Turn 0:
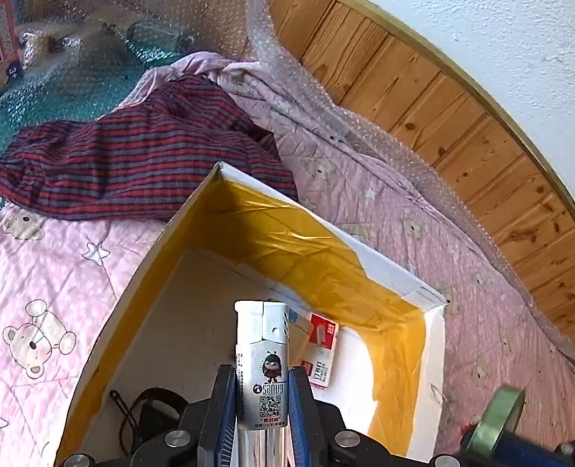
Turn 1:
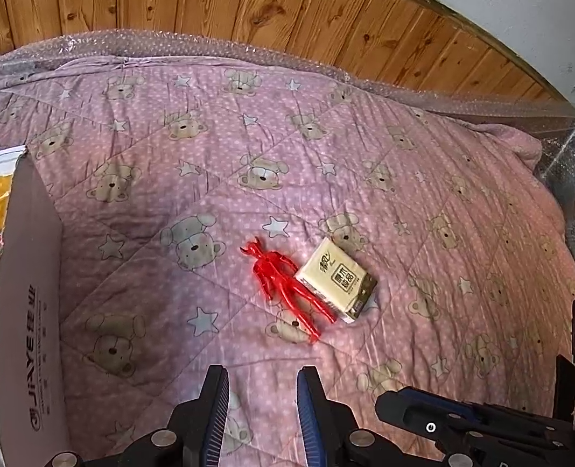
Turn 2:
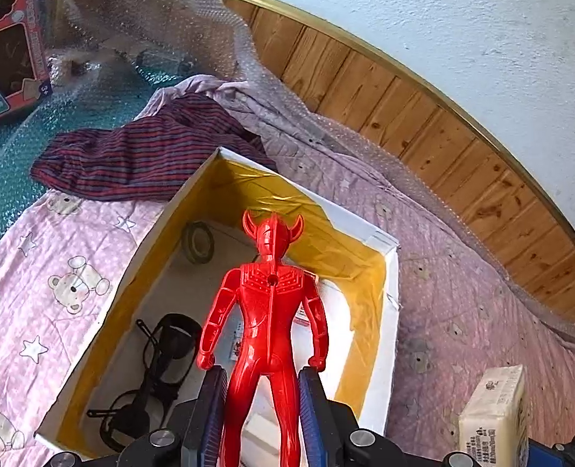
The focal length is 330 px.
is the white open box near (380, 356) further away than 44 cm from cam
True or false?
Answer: false
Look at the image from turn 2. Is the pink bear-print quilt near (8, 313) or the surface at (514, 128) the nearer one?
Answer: the pink bear-print quilt near (8, 313)
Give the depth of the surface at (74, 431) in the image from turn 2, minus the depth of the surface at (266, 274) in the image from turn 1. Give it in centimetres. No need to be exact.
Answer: -14 cm
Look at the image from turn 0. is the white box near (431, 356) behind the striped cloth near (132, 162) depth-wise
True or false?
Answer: false
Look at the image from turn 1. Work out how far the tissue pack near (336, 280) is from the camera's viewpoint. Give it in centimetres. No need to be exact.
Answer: 32 cm
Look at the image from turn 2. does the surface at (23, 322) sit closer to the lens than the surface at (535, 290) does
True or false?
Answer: true
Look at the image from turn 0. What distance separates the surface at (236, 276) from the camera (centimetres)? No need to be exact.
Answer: 31 cm
